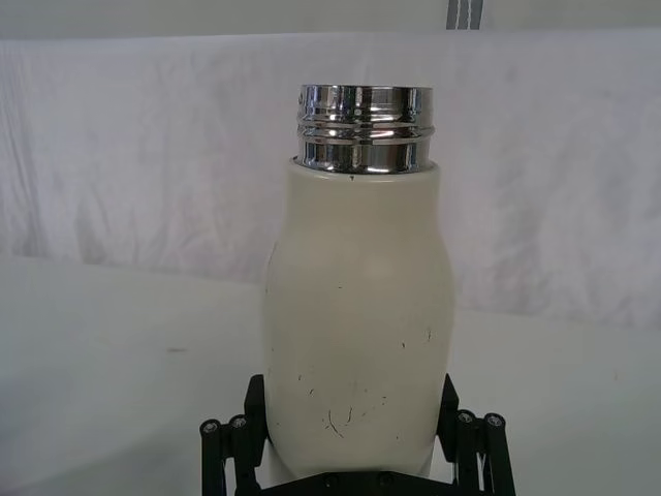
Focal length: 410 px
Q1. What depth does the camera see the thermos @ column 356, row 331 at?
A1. 120 mm

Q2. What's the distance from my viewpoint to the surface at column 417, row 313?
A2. 123 mm

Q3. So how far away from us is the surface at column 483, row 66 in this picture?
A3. 447 mm

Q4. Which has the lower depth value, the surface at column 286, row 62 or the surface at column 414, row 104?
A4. the surface at column 414, row 104

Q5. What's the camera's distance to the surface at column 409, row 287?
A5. 120 mm

